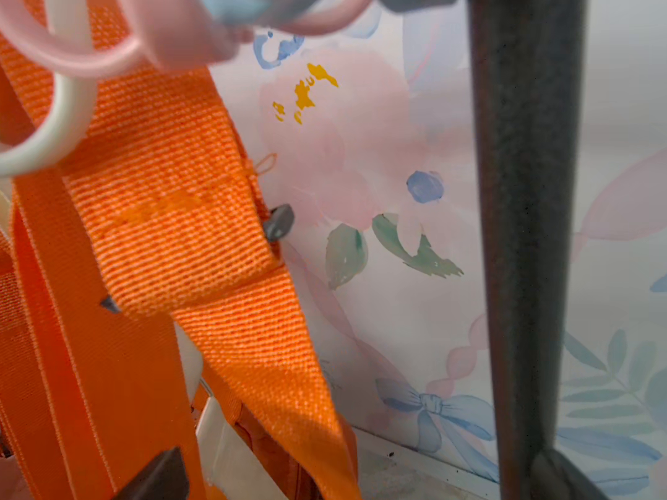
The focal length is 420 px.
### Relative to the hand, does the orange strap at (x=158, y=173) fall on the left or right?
left

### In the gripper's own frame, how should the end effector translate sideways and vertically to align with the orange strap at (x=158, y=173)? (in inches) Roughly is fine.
left: 2 and up: 2

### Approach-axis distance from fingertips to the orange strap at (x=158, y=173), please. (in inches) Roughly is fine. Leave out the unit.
1

